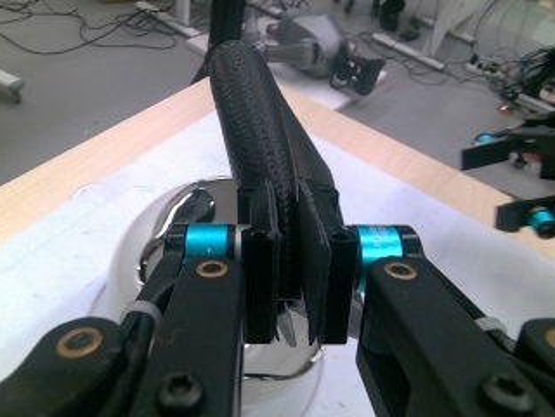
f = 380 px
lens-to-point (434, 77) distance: 7.3 ft
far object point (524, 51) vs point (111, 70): point (524, 51)
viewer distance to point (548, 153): 1.0 ft
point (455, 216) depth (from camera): 1.4 ft
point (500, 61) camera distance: 8.0 ft
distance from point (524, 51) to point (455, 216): 9.1 ft
